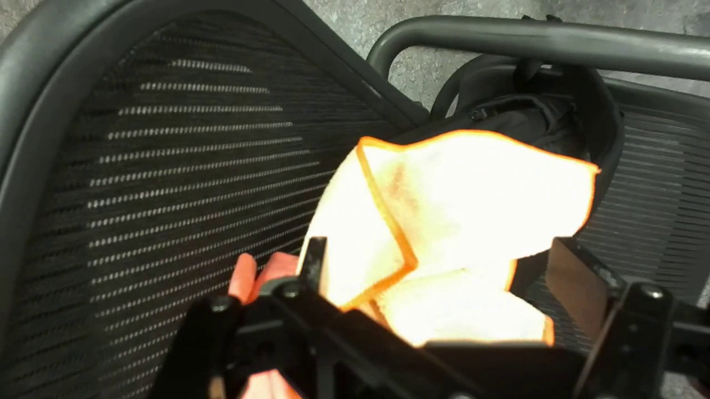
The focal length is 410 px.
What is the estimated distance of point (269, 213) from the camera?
249 millimetres

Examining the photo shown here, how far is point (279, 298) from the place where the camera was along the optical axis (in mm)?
112

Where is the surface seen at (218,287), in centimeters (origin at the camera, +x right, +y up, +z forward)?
(-8.0, -5.1, 23.5)

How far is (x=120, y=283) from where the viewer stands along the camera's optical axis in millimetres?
188

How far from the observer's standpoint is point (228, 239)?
228mm

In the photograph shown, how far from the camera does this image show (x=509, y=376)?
0.283ft

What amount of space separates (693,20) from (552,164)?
95.2 cm

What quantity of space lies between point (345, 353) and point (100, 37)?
0.439ft

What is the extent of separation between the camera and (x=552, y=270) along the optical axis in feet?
0.513

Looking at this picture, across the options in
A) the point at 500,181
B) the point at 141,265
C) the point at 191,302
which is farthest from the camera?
the point at 500,181

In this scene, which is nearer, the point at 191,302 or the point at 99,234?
the point at 99,234

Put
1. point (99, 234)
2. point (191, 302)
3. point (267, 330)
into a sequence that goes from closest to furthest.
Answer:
point (267, 330) → point (99, 234) → point (191, 302)

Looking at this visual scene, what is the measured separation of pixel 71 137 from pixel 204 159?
58 millimetres

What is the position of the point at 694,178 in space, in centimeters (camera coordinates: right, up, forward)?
(47.7, 3.0, 57.6)

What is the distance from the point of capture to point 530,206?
9.76 inches

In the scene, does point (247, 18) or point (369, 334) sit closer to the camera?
point (369, 334)

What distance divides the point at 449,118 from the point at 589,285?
0.857ft

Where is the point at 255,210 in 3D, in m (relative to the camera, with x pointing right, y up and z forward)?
(-0.059, -0.006, 0.238)

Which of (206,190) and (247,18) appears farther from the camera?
(206,190)

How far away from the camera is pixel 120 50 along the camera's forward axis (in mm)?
146

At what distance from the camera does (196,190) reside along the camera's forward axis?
0.200 m

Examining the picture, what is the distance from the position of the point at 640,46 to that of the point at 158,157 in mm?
356

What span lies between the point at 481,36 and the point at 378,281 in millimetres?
238
